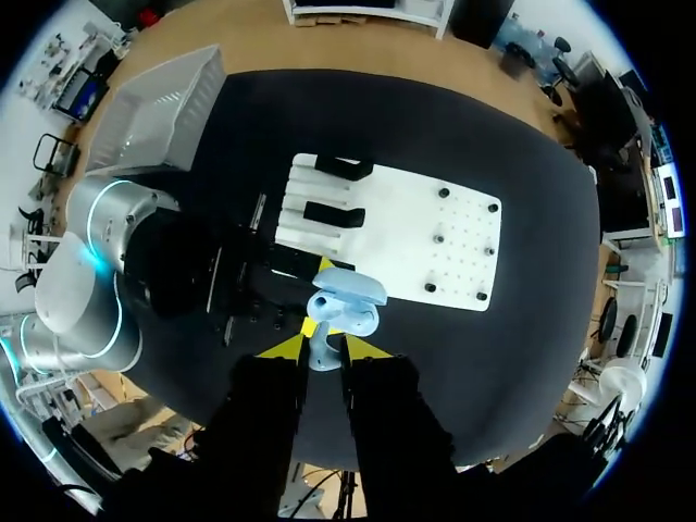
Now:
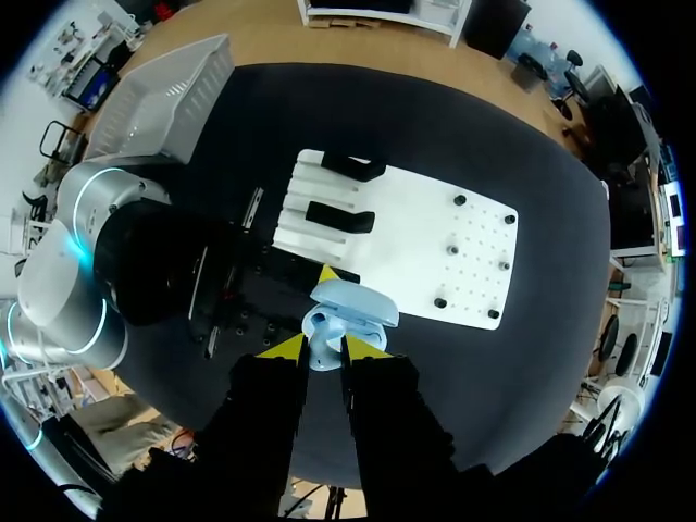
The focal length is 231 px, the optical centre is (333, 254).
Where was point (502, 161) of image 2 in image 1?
[485, 153]
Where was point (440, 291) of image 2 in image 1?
[430, 277]
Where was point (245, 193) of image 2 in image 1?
[246, 196]
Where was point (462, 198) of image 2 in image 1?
[446, 191]
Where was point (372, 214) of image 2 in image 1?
[363, 210]
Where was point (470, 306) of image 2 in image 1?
[459, 289]
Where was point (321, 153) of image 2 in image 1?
[314, 156]
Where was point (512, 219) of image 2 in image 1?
[495, 207]
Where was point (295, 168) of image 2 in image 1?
[291, 171]
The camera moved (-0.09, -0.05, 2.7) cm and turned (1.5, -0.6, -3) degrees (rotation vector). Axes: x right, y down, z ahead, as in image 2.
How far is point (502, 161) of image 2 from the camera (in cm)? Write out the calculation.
Same point in image 1: (485, 153)
Lens distortion: too large to triangulate
Depth by eye ≈ 24.2 cm
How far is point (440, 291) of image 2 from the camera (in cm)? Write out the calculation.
Same point in image 1: (430, 277)
Lens distortion: too large to triangulate
Depth by eye ≈ 23.9 cm
